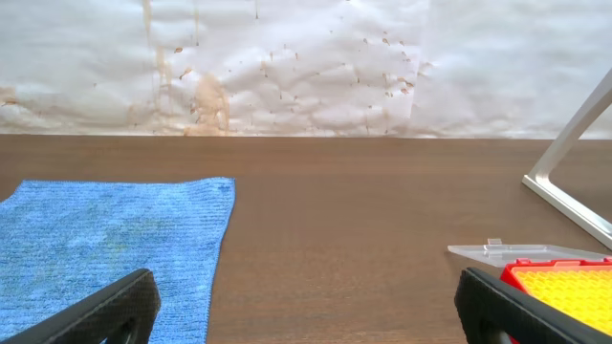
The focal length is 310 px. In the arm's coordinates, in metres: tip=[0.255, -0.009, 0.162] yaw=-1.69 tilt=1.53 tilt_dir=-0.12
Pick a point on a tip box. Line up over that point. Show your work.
Tip box: pixel (564, 286)
Going straight down, the gripper lands: below the picture
Error right in the picture ≈ 0.215 m
Error up in the picture ≈ 0.122 m
Picture right, in the arm's axes = (cos(yaw), sin(yaw)) = (cos(-1.69), sin(-1.69)) = (-0.119, -0.993)
Picture up, in the arm's axes = (-sin(yaw), cos(yaw)) = (0.993, -0.119)
Move = error right × picture right + error up × picture up = 0.215 × (-0.119, -0.993) + 0.122 × (0.993, -0.119) = (0.096, -0.228) m
Target = tip + move = (0.255, -0.009) + (0.096, -0.228) = (0.351, -0.237) m
Length of the move = √(0.096² + (-0.228)²) = 0.247 m
Already lined up (within 0.02 m)? 0.247 ≥ 0.02, so no
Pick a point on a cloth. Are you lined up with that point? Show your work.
Cloth: pixel (96, 249)
Going straight down, the gripper lands: below the picture
Error right in the picture ≈ -0.223 m
Error up in the picture ≈ 0.168 m
Picture right, in the arm's axes = (cos(yaw), sin(yaw)) = (cos(-1.69), sin(-1.69)) = (-0.119, -0.993)
Picture up, in the arm's axes = (-sin(yaw), cos(yaw)) = (0.993, -0.119)
Move = error right × picture right + error up × picture up = -0.223 × (-0.119, -0.993) + 0.168 × (0.993, -0.119) = (0.193, 0.201) m
Target = tip + move = (0.255, -0.009) + (0.193, 0.201) = (0.448, 0.192) m
Length of the move = √(0.193² + 0.201²) = 0.279 m
Lined up (within 0.02 m)? 0.279 ≥ 0.02, so no
